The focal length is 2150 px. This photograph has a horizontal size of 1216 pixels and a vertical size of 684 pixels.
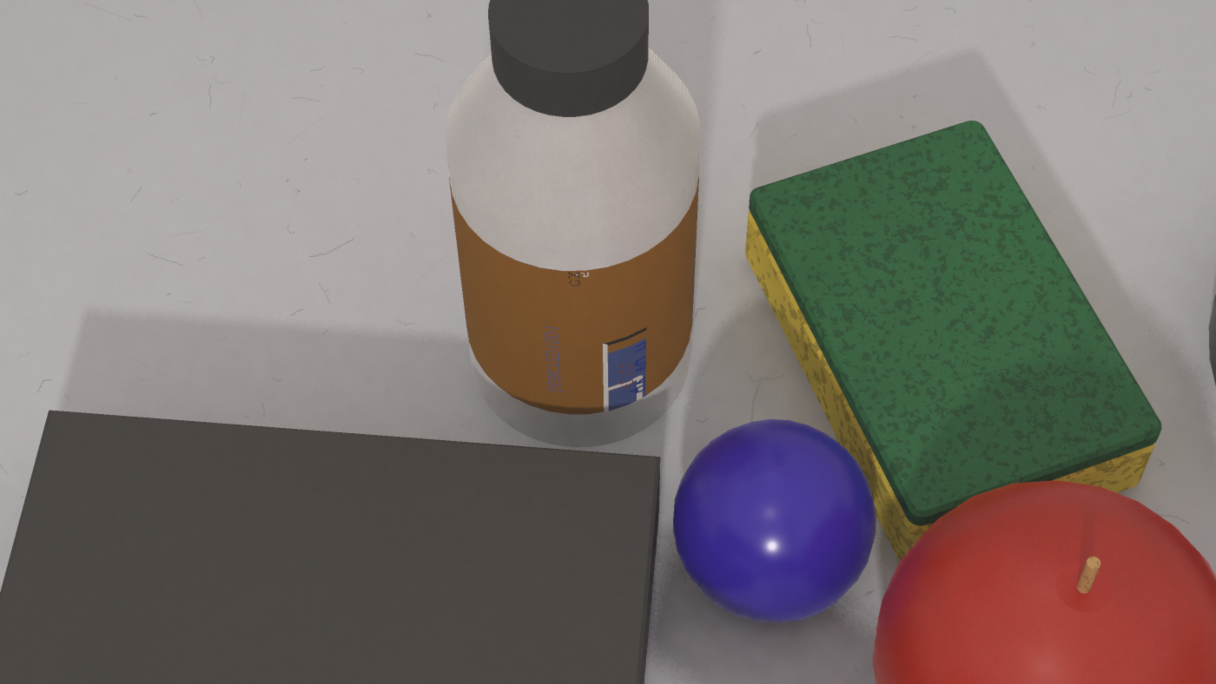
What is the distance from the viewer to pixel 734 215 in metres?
0.523

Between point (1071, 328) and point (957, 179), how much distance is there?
46 millimetres

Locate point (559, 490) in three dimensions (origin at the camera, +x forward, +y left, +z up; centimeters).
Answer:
(45.0, 1.0, -3.1)

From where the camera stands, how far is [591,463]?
45.3 cm

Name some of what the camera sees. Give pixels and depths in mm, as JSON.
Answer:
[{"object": "ball", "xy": [774, 521], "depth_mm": 434}]

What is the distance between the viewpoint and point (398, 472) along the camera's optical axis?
45.2cm

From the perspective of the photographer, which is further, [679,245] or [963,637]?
[679,245]

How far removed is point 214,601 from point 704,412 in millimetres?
123

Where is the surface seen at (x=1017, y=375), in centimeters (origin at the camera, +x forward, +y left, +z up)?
(46.8, -8.9, -0.7)

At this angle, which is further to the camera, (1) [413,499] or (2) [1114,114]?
(2) [1114,114]

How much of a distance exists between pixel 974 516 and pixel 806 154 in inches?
5.64

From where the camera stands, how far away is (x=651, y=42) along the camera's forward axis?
55.3 centimetres

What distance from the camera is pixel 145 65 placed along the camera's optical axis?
55.0 centimetres

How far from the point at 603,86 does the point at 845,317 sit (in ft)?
0.340

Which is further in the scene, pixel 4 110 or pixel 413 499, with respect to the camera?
pixel 4 110

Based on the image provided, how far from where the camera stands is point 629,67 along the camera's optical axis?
1.312 ft

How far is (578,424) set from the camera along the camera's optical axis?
48.0 centimetres

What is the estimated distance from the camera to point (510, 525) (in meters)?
0.446
